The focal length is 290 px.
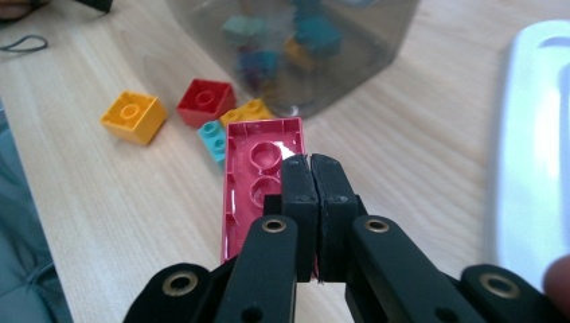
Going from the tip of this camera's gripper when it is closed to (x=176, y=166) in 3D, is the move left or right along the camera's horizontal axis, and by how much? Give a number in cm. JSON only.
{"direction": "left", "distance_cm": 8.5}

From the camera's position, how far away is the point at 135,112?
8.48 inches

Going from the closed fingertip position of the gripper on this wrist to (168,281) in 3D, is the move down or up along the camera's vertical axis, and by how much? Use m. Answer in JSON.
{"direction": "down", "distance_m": 0.017}

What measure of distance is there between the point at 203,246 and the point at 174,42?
0.680 feet

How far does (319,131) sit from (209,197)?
89 millimetres

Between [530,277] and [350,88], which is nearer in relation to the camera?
[530,277]

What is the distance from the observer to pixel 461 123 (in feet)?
0.660

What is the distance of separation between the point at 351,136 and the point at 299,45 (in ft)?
0.257

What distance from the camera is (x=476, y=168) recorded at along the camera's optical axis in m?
0.182

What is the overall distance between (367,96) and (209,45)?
15.4 centimetres

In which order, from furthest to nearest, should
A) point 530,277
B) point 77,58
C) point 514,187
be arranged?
point 77,58
point 514,187
point 530,277

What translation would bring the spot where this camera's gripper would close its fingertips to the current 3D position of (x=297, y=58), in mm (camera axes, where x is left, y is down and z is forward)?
(1, -63, 49)

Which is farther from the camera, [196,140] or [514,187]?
[196,140]

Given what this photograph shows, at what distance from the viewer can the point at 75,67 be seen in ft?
0.915

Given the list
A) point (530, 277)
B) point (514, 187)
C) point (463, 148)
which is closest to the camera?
point (530, 277)

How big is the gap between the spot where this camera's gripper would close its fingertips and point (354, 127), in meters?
0.109

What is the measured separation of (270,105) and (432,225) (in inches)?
4.98

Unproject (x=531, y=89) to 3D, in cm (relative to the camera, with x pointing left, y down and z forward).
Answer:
(-17.0, -4.9, 19.9)

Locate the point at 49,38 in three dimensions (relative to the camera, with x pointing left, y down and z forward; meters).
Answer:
(0.252, -0.132, 0.311)

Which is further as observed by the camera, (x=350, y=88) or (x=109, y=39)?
(x=109, y=39)

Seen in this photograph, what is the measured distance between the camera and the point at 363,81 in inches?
8.86

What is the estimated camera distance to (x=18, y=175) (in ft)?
0.994

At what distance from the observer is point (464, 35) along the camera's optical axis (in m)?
0.247

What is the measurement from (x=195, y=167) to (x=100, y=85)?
0.139m

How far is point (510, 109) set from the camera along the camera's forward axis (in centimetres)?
19.1

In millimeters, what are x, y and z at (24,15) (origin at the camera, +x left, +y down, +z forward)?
(302, -170, 339)

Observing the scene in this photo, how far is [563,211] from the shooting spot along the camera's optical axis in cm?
15.9
